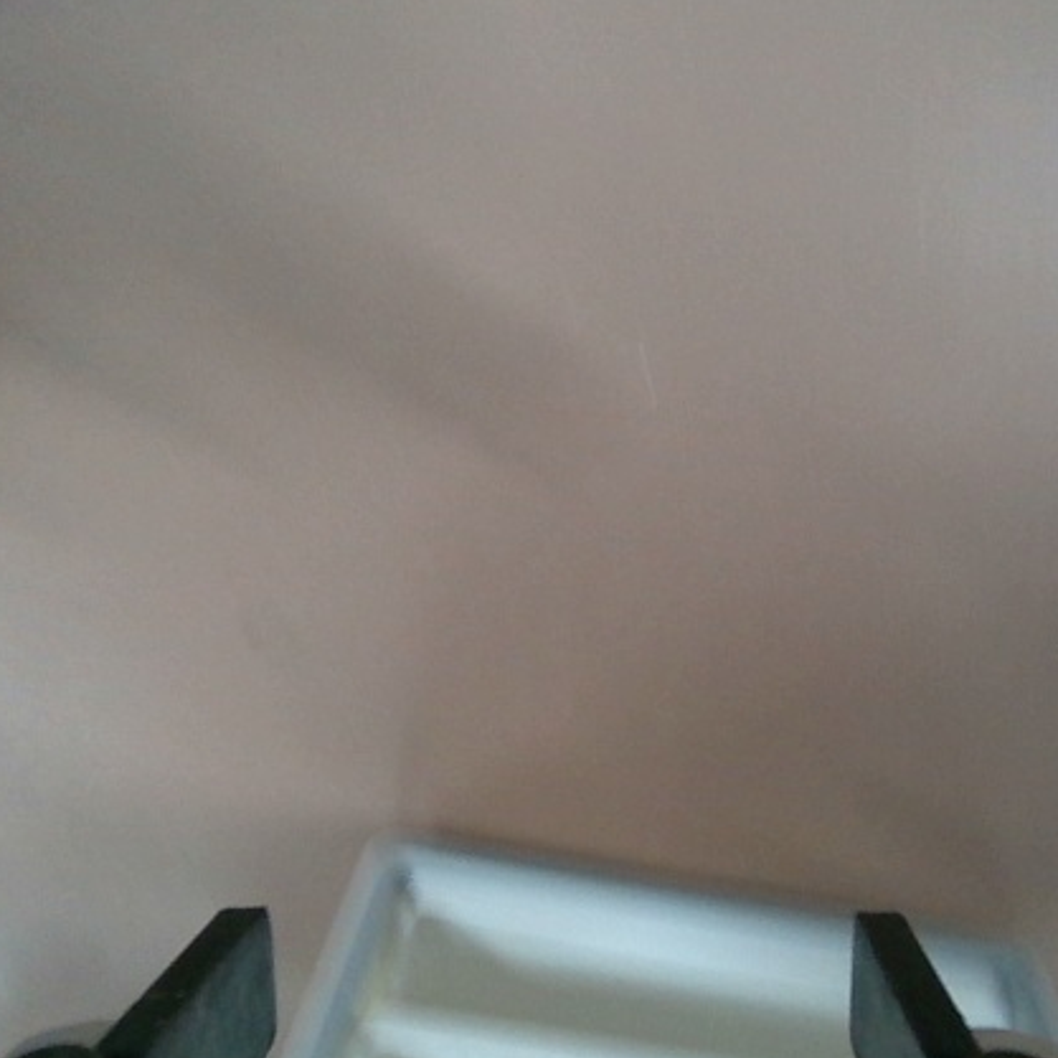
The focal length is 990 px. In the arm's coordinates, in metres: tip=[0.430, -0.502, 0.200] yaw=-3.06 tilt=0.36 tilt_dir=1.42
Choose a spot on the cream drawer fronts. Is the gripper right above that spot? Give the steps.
Cream drawer fronts: pixel (643, 1054)
Going straight down, the gripper lands at: (644, 522)
Offset right in the picture ≈ 0.004 m
Offset up in the picture ≈ -0.175 m
Picture right, in the arm's axes = (cos(yaw), sin(yaw)) = (cos(-3.06), sin(-3.06)) = (-0.997, -0.082)
Picture up, in the arm's axes = (-sin(yaw), cos(yaw)) = (0.082, -0.997)
Move = offset right * picture right + offset up * picture up = 0.004 * (-0.997, -0.082) + (-0.175) * (0.082, -0.997) = (-0.018, 0.174) m
Target = tip + move = (0.430, -0.502) + (-0.018, 0.174) = (0.412, -0.328) m
Distance to move = sqrt((-0.018)^2 + 0.174^2) = 0.175 m
Lined up (within 0.02 m)? 0.175 >= 0.02, so no
